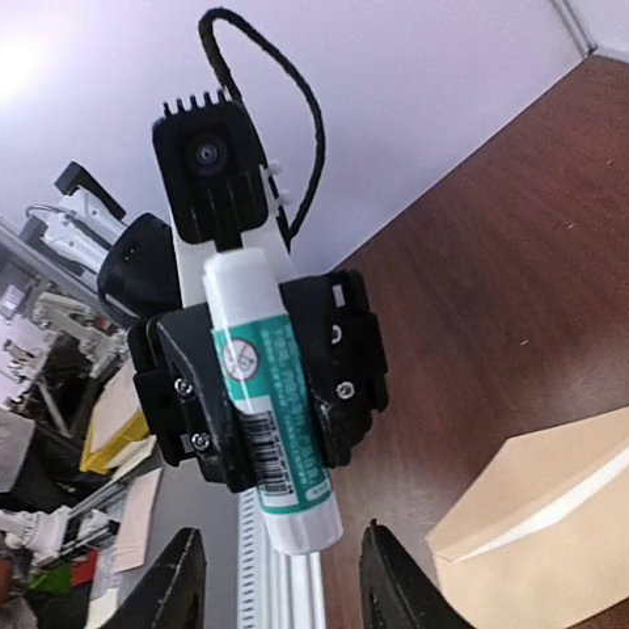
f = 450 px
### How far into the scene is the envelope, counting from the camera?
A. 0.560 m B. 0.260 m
B

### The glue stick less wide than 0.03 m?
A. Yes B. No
A

